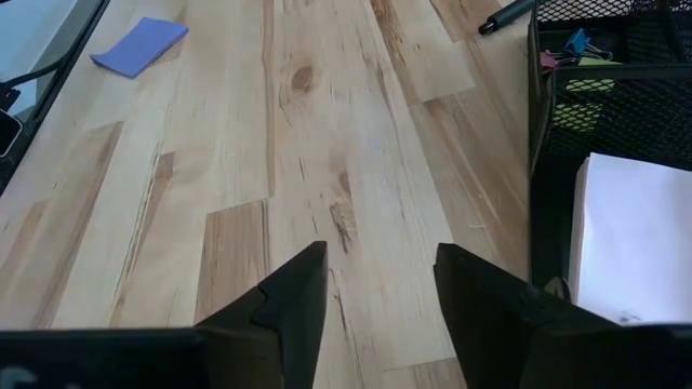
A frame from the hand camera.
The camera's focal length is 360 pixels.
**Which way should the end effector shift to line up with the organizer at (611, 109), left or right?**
right

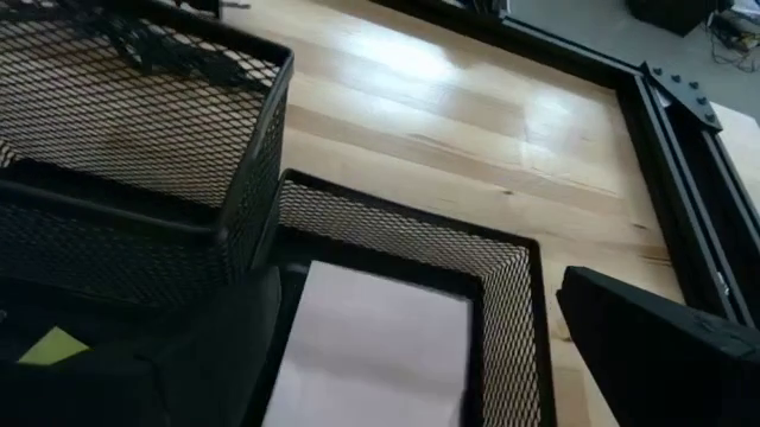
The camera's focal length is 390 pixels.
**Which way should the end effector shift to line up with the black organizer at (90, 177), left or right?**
left

